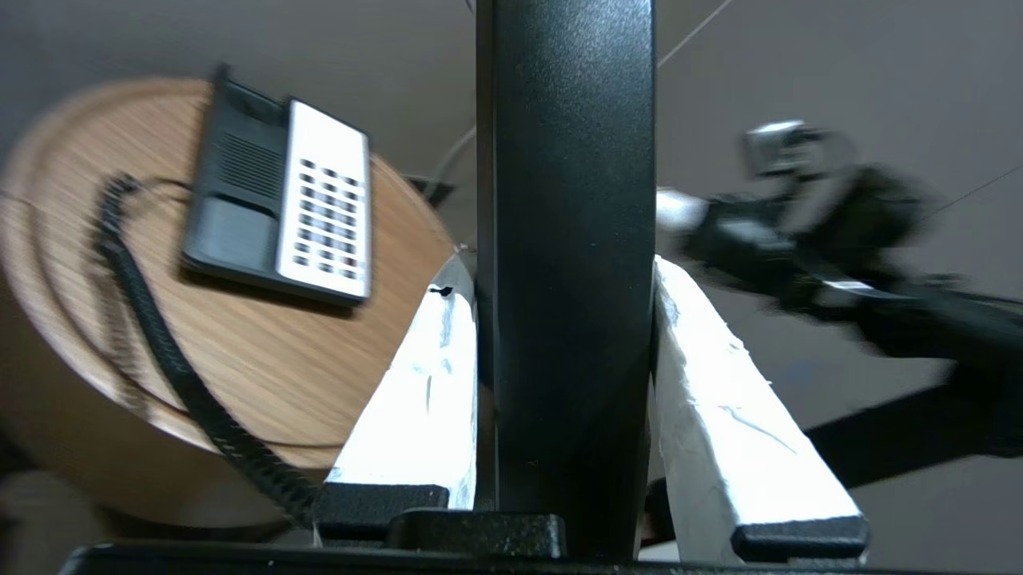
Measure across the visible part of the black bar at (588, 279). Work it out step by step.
Real size: about 3.7 cm
Edges: (477, 279), (650, 279)
Size in pixels = 650 - 477 = 173 px
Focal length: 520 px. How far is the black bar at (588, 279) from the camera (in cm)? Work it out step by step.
Depth = focal length * real size / size in pixels = 520 * 3.7 / 173 = 11.1 cm
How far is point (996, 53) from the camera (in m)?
0.747
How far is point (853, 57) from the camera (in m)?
0.865
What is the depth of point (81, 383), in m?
0.305
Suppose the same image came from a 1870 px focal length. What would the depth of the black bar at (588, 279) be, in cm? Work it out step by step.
Depth = focal length * real size / size in pixels = 1870 * 3.7 / 173 = 40.0 cm
